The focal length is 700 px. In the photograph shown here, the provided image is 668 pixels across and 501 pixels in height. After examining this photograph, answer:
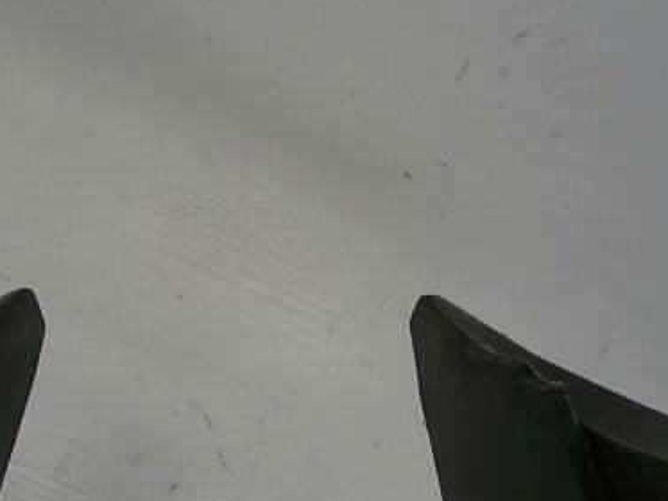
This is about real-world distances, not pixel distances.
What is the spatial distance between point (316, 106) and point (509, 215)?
11.9 centimetres

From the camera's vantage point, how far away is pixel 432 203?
14.81 inches

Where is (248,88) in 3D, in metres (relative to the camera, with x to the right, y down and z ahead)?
(-0.045, -0.084, 0.358)

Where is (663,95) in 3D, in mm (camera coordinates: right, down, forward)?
(187, -89, 420)

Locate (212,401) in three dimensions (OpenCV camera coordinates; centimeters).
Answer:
(-5.9, 7.3, 33.6)

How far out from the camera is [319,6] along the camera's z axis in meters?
0.37

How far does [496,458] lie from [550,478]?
0.059ft

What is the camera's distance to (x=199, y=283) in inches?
13.42

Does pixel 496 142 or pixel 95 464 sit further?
pixel 496 142

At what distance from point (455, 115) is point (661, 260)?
14.0 cm

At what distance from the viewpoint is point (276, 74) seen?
0.36 metres

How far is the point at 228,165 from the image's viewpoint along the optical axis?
351mm

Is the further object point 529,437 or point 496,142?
point 496,142

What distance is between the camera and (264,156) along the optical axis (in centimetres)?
35.6

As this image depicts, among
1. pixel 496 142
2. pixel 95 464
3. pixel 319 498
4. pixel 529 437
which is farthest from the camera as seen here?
pixel 496 142

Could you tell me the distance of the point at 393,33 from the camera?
38.2cm

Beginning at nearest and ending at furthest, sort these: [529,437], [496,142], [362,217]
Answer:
1. [529,437]
2. [362,217]
3. [496,142]

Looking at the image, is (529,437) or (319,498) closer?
(529,437)

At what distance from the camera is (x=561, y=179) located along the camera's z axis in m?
0.40

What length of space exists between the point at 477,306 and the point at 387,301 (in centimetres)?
4.8

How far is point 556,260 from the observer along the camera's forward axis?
1.279 feet

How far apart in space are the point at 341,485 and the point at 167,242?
14.6 centimetres

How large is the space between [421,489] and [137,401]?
0.483 ft
